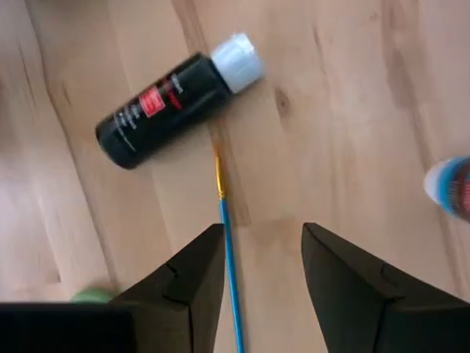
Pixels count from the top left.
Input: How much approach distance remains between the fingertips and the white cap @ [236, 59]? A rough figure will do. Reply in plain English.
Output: About 0.08 m.
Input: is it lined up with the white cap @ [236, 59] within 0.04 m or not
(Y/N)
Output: N.
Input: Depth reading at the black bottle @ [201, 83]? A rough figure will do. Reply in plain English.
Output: Around 0.17 m.
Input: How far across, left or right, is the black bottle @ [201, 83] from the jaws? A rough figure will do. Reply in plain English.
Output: Roughly 0.03 m to the left.
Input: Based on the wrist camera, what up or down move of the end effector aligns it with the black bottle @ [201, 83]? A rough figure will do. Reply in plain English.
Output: Target offset 0.05 m up.
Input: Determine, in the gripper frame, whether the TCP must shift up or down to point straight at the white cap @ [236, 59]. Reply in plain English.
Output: It's up.
